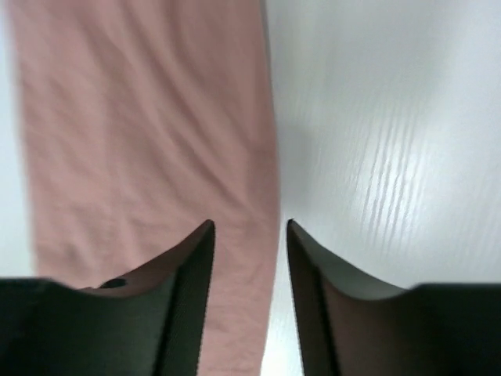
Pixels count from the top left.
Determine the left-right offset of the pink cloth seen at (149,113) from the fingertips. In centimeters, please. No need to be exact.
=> 7 centimeters left
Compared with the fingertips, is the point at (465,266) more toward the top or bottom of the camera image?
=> bottom
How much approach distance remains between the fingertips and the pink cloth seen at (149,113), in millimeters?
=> 82 millimeters
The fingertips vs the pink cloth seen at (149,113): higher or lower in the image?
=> lower
